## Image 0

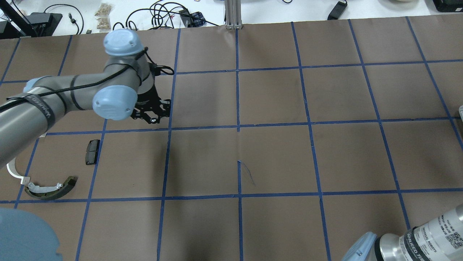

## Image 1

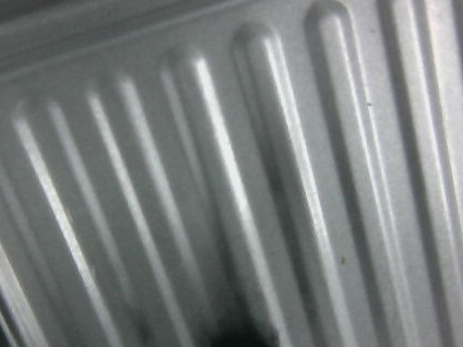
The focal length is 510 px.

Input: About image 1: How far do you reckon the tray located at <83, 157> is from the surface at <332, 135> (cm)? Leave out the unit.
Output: 6.9
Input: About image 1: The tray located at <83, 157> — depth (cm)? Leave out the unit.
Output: 13.8
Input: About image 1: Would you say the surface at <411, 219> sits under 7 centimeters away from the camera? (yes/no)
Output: no
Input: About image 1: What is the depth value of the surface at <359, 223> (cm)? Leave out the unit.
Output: 15.2
